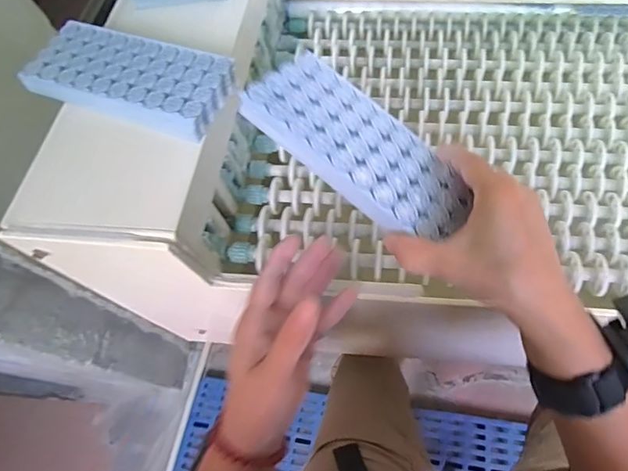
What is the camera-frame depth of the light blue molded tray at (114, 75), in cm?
42.6
